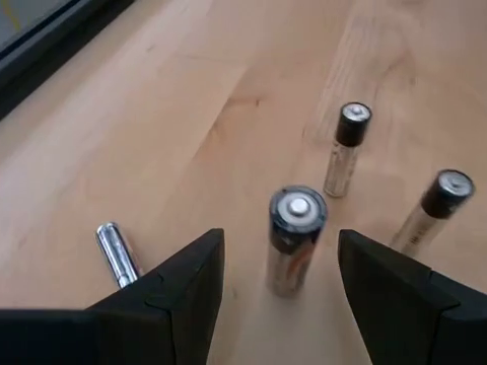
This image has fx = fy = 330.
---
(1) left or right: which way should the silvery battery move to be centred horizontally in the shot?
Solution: right
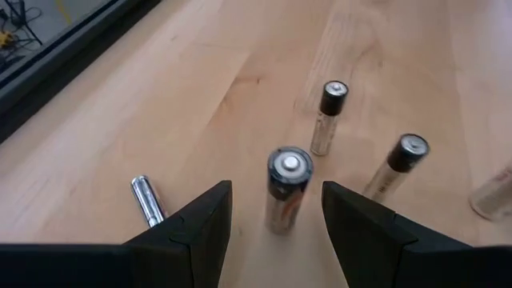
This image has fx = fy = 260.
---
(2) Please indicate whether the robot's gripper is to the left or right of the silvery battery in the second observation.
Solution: right
